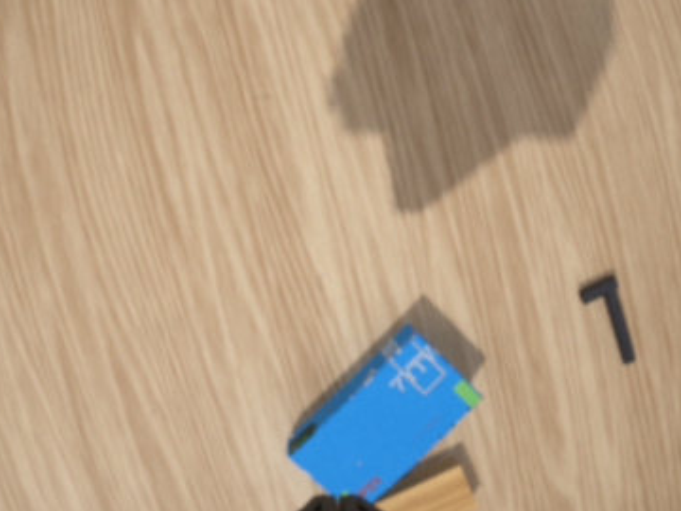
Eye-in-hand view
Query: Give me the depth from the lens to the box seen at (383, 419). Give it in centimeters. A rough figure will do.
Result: About 24 centimeters.
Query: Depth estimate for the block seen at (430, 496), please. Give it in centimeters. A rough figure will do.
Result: 26 centimeters from the camera.
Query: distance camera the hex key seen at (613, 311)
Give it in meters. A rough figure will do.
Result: Roughly 0.26 meters.
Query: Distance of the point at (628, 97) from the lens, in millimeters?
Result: Looks like 264 millimeters.
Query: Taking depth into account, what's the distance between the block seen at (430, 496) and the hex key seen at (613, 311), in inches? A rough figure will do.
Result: I get 4 inches.
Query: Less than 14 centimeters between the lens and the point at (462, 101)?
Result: Nope.
